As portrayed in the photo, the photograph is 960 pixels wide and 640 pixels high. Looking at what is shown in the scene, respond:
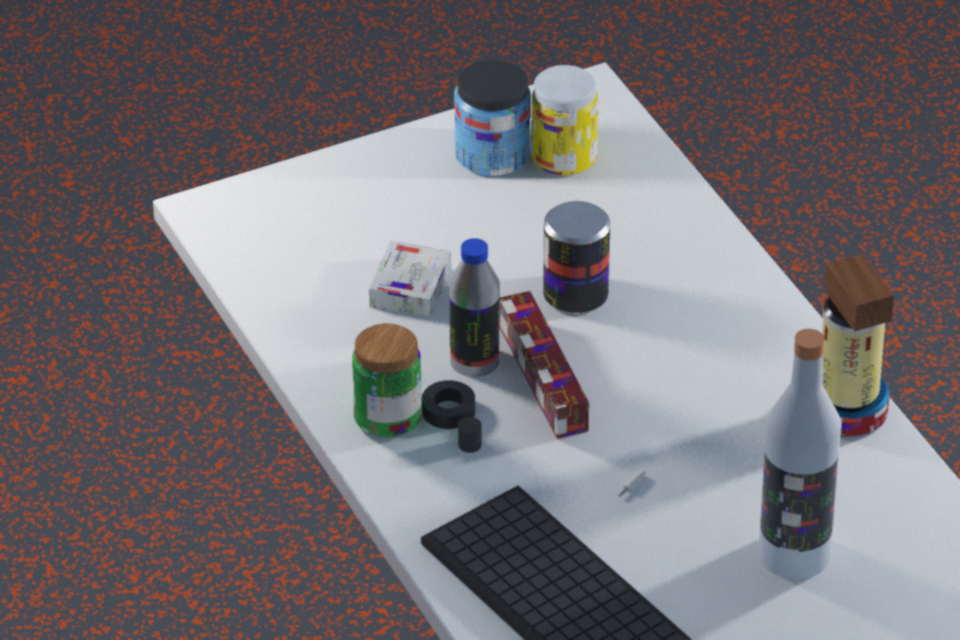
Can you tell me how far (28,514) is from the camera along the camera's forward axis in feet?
17.35

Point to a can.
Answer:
(576, 257)

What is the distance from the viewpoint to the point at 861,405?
439.3 centimetres

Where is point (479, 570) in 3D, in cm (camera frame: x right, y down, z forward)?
(-0.1, 26.0, 423.9)

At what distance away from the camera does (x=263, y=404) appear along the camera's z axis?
214.39 inches

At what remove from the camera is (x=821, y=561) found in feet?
13.94

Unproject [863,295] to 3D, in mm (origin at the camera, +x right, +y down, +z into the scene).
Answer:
(403, -26, 4296)

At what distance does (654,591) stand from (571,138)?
0.68 metres

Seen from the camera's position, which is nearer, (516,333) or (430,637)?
(516,333)

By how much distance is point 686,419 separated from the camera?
14.559 feet

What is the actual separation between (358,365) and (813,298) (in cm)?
137.4

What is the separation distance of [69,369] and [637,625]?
4.987 feet

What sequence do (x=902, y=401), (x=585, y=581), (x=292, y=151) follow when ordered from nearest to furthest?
1. (x=585, y=581)
2. (x=902, y=401)
3. (x=292, y=151)

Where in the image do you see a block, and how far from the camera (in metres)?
[858, 292], 4.300 metres

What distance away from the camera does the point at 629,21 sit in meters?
6.08

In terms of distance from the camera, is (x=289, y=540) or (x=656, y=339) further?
(x=289, y=540)

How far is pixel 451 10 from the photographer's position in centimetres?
610.2

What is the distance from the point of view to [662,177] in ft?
15.59

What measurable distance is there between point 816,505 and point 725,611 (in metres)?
0.15
